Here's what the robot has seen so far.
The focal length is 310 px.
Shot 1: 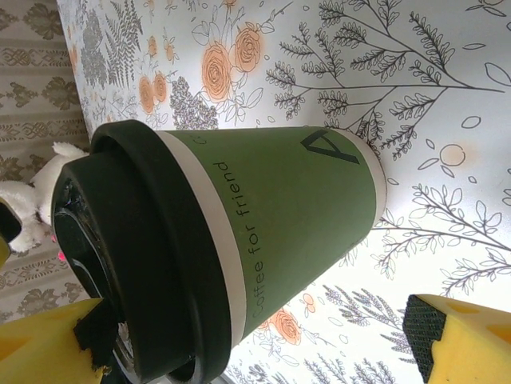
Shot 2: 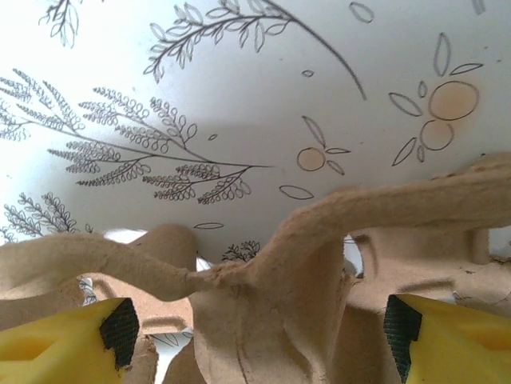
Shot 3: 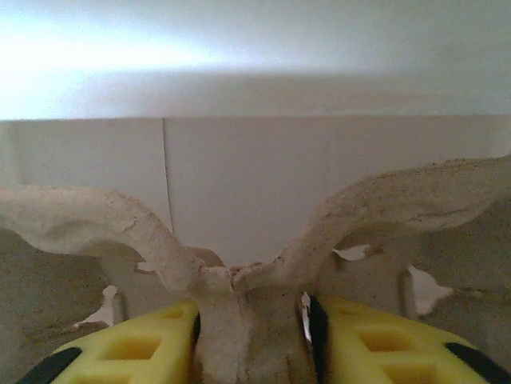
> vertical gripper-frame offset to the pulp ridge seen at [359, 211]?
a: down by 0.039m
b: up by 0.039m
b
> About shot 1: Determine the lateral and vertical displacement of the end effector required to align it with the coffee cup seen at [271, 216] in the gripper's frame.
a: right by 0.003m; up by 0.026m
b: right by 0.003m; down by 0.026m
a
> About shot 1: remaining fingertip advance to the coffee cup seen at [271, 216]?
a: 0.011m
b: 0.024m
a
